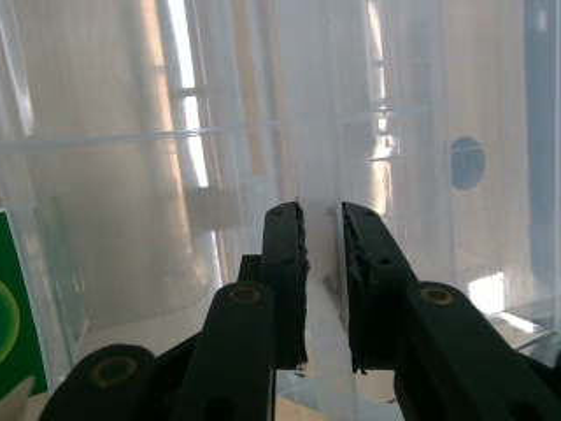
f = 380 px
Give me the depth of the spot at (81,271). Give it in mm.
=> The depth is 237 millimetres.
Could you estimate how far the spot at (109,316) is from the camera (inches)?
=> Depth: 9.6 inches.
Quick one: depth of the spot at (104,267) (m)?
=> Estimated at 0.243 metres.
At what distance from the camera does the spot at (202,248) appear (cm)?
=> 25.8 centimetres or so.
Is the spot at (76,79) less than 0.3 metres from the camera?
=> yes
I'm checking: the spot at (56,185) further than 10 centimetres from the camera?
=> yes
